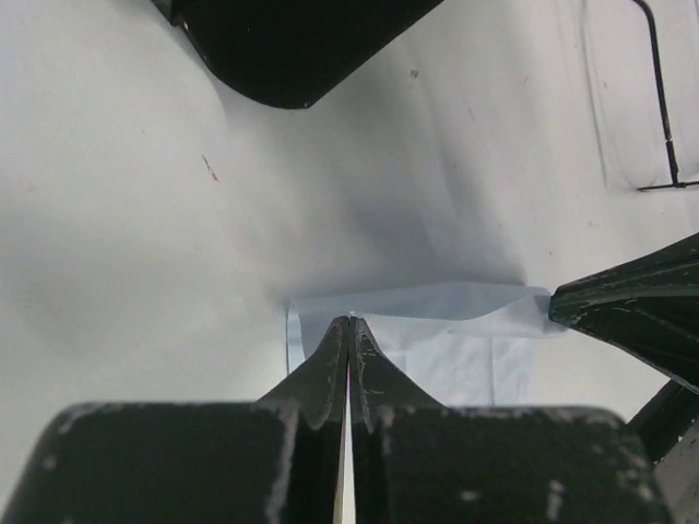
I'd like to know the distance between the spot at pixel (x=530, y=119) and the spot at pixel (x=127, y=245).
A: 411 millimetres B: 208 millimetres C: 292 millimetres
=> B
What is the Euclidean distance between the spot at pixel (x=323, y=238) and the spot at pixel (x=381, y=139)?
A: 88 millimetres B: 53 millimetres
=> B
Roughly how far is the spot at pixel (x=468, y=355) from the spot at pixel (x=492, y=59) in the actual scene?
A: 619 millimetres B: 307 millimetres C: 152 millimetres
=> C
